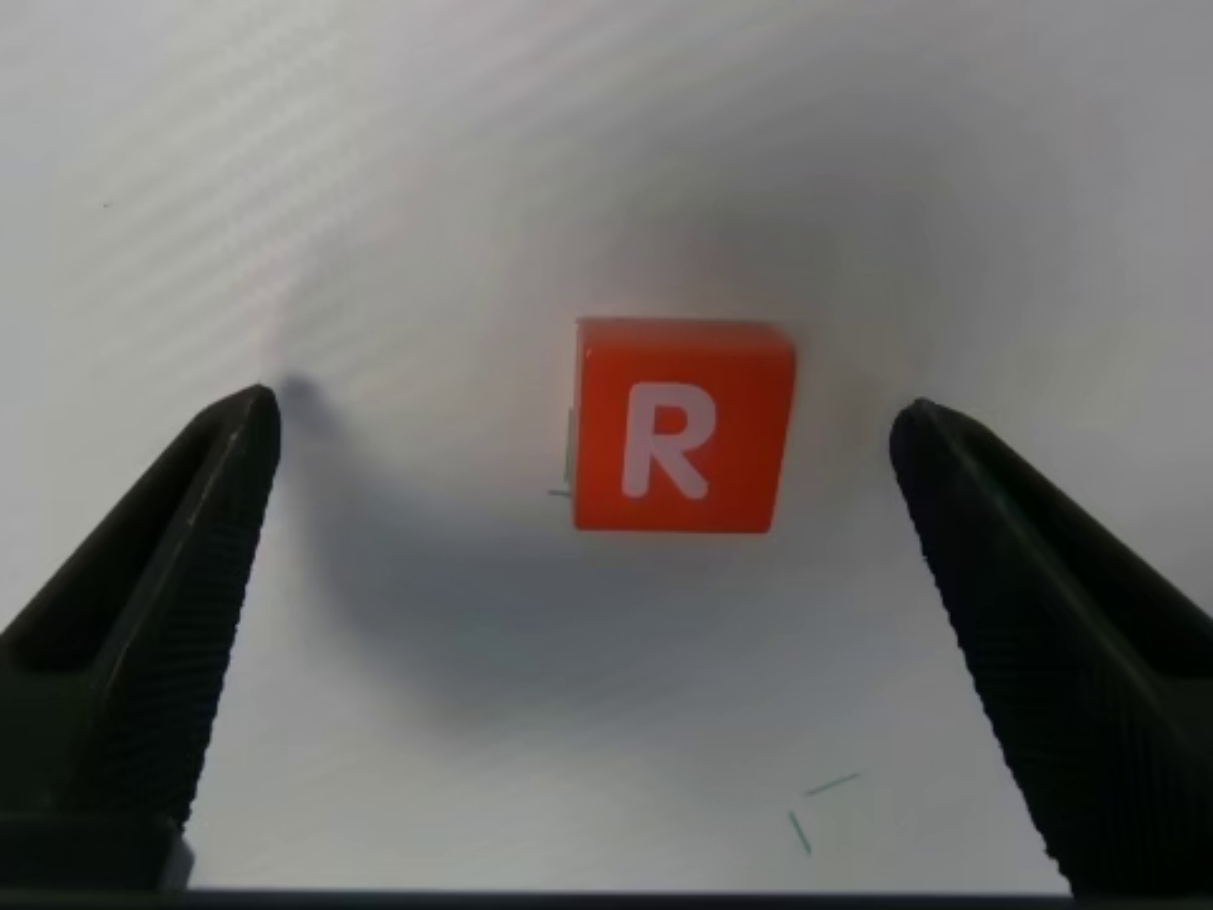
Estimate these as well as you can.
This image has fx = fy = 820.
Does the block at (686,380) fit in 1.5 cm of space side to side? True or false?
False.
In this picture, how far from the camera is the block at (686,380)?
Its depth is about 4.4 in.
